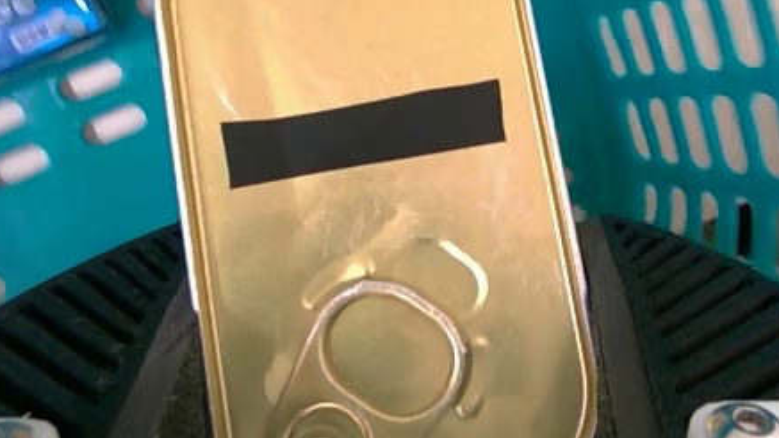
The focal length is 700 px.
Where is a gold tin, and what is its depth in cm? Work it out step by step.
Location: (375, 202)
Opposite edges: (183, 239), (562, 179)
Size in pixels = √((562 − 183)² + (239 − 179)²) = 384 px
Actual size ≈ 5.8 cm
Depth = focal length × actual size ÷ size in pixels = 700 × 5.8 ÷ 384 = 10.6 cm
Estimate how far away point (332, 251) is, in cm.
10.4
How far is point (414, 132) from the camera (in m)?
0.108
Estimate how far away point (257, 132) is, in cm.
10.4
